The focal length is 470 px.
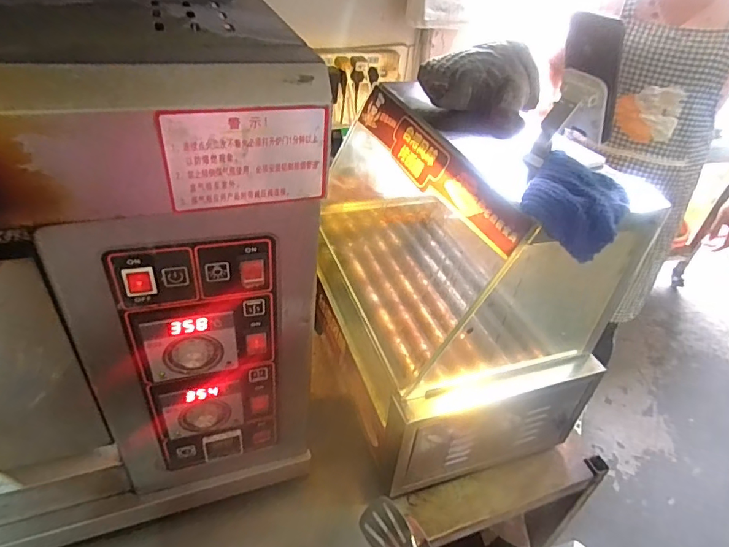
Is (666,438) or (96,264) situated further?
(666,438)

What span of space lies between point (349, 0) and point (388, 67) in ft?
0.61

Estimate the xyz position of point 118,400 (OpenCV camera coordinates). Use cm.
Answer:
(-27.5, 14.3, 52.6)

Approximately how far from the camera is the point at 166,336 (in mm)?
477

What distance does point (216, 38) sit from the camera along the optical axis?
1.315ft

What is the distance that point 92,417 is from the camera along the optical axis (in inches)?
21.28

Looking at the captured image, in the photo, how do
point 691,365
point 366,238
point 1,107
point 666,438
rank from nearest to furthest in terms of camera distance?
point 1,107
point 366,238
point 666,438
point 691,365

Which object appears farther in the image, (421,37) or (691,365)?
(691,365)

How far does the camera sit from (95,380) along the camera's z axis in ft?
1.63

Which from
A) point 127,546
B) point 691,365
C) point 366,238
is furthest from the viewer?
point 691,365

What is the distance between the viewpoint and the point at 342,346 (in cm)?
86.6

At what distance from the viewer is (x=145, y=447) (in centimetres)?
59.0

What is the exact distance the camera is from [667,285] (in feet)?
7.87

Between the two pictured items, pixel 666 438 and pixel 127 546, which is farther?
pixel 666 438

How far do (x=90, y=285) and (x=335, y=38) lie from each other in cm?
102.1

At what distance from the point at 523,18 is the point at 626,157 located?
455mm

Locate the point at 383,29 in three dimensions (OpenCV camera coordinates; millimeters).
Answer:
(49, -643, 1235)

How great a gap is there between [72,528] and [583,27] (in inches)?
35.66

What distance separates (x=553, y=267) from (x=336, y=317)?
0.42 metres

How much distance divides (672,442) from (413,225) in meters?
1.43

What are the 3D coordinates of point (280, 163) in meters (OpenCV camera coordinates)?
(-0.071, -0.093, 0.395)

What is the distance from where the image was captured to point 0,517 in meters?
0.58

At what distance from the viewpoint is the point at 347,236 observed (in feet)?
3.23
